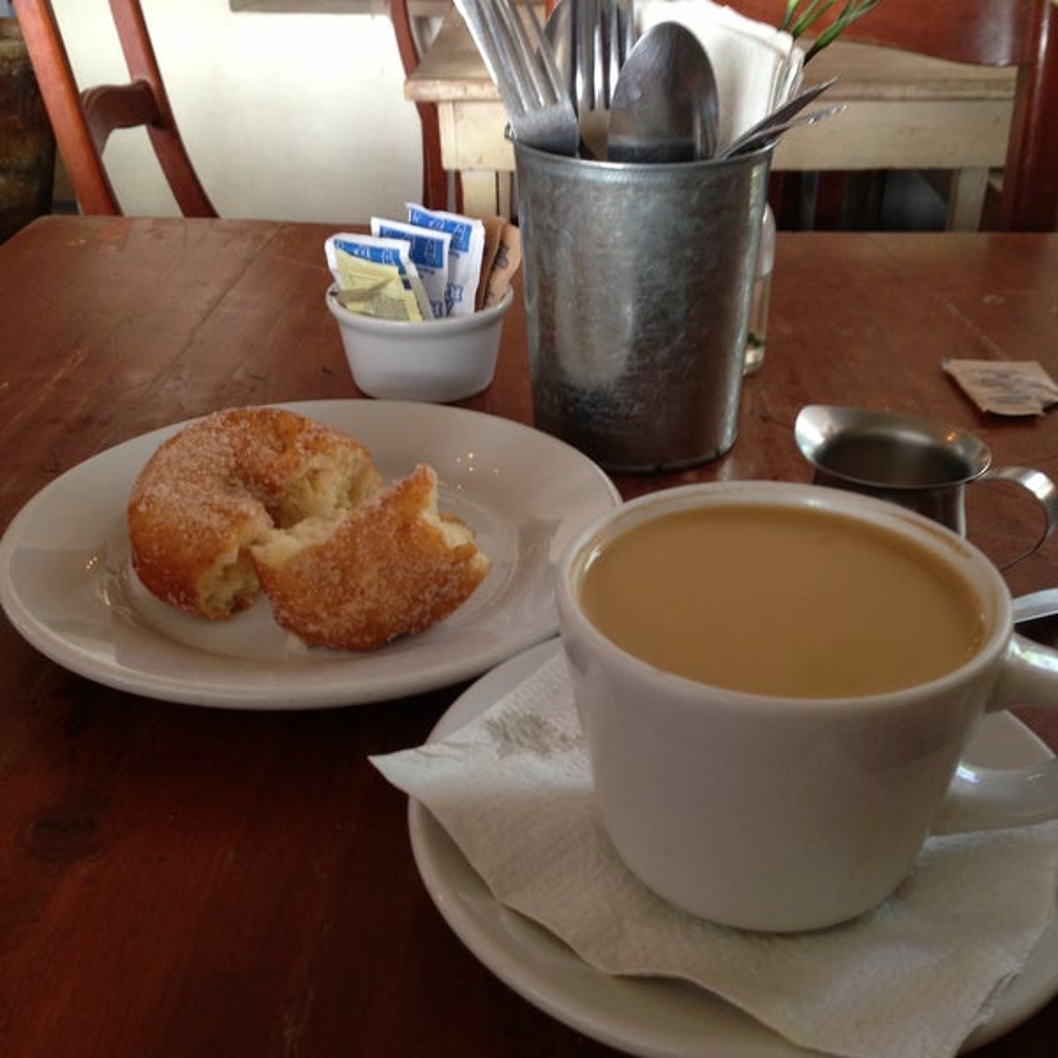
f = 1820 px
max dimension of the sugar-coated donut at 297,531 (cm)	11.0
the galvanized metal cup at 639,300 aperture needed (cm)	10.3
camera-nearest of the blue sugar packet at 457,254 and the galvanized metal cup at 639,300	galvanized metal cup
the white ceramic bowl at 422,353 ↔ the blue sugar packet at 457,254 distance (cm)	4.3
